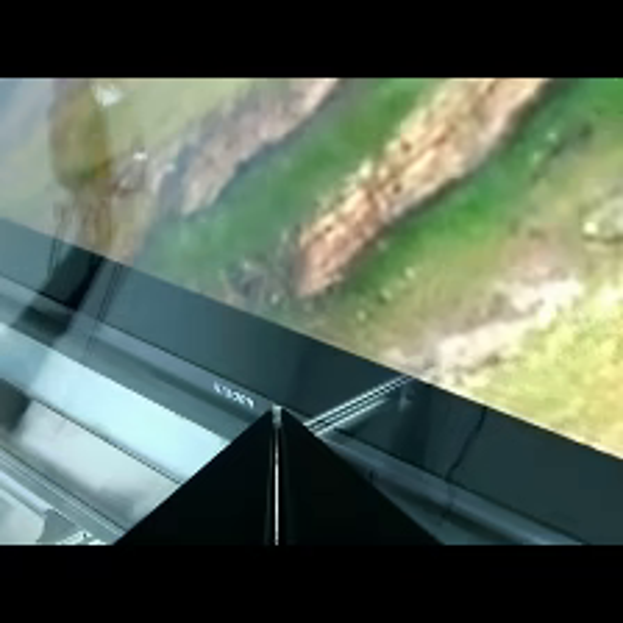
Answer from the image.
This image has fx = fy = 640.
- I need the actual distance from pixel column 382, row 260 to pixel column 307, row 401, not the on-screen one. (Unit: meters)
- around 0.093 meters
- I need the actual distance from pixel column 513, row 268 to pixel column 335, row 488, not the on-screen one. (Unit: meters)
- around 0.187 meters
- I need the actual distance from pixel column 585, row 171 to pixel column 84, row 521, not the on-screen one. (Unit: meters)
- around 0.382 meters
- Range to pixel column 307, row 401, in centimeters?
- around 36.5 centimeters
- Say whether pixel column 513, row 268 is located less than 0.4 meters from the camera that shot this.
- yes
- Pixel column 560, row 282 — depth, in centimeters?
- around 27.9 centimeters
